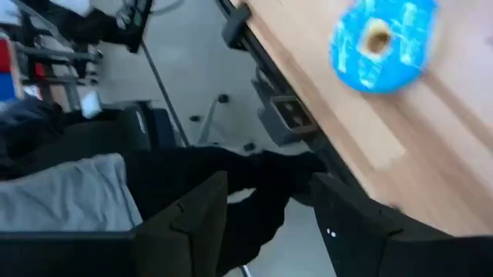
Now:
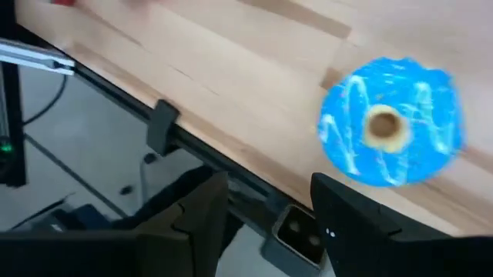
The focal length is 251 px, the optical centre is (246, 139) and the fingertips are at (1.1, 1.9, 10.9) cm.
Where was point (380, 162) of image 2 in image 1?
[360, 64]
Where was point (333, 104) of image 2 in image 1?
[346, 13]
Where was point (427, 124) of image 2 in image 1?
[402, 38]
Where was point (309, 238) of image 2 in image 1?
[294, 117]
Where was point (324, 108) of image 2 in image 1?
[341, 16]
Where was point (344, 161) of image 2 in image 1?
[338, 59]
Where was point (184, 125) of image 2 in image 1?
[251, 25]
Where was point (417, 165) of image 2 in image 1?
[386, 73]
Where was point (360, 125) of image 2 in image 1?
[358, 32]
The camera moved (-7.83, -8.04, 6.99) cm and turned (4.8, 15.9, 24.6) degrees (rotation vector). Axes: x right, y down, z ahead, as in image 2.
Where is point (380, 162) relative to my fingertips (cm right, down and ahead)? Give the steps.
In image 1: (360, 64)
Lens distortion: small
Without the rotation = (360, 64) rotated by (-4.8, -15.9, -24.6) degrees = (251, 67)
Shift in x = 251 - 380 = -129 px
Pixels from centre = 251 - 246 = 5 px
Depth = (focal length * move right - pixels from centre * move ahead) / shift = (251 * (-7.83) - 5 * 6.99) / (-129) = (-1965.33 - 34.95) / (-129) = -2000.28 / (-129) = 15.5 cm
Right of the camera = (x - centre x) * depth / focal length = (380 - 246) * 15.5 / 251 = 8.3 cm
Down from the camera = (y - centre y) * depth / focal length = (162 - 139) * 15.5 / 251 = 1.4 cm
From the fingertips = (right, down, depth) - fingertips = (8.3, 1.4, 15.5) - (1.1, 1.9, 10.9) = (7.2, -0.5, 4.6) cm
Is that point where the fingertips would close? no
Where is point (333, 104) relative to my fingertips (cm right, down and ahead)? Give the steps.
In image 1: (346, 13)
Lens distortion: small
Without the rotation = (346, 13) rotated by (-4.8, -15.9, -24.6) degrees = (220, 29)
Shift in x = 220 - 333 = -113 px
Pixels from centre = 220 - 246 = -26 px
Depth = (focal length * move right - pixels from centre * move ahead) / shift = (251 * (-7.83) - (-26) * 6.99) / (-113) = (-1965.33 - (-181.74)) / (-113) = -1783.59 / (-113) = 15.8 cm
Right of the camera = (x - centre x) * depth / focal length = (333 - 246) * 15.8 / 251 = 5.5 cm
Down from the camera = (y - centre y) * depth / focal length = (104 - 139) * 15.8 / 251 = -2.2 cm
From the fingertips = (right, down, depth) - fingertips = (5.5, -2.2, 15.8) - (1.1, 1.9, 10.9) = (4.4, -4.1, 4.9) cm
Is that point where the fingertips would close? no
